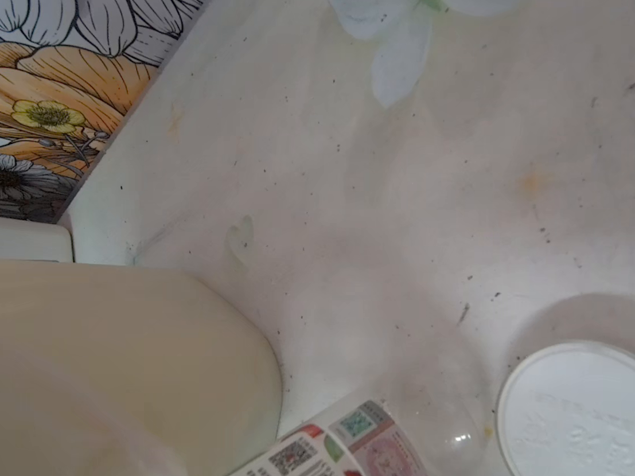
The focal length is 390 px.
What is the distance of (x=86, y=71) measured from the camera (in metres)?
0.447

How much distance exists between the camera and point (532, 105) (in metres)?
0.155

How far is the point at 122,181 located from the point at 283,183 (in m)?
0.272

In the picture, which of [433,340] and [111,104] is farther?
[111,104]

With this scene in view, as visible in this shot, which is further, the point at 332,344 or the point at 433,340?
the point at 332,344

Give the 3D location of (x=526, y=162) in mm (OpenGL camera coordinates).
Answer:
(89, 30, -154)

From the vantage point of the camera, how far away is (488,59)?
171mm

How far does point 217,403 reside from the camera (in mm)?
223

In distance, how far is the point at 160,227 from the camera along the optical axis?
412 millimetres

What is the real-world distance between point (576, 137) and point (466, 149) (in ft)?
0.156

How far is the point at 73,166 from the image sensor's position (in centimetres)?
58.9

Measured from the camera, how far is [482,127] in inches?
6.72

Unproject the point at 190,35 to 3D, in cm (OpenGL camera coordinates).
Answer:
(-10.0, 15.5, -37.6)

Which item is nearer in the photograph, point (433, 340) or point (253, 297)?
point (433, 340)

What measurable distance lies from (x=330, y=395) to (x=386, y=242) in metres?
0.098

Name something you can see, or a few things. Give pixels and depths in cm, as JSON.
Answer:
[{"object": "loose round white lid", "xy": [598, 441], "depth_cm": 11.8}]

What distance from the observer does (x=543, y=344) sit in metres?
0.143
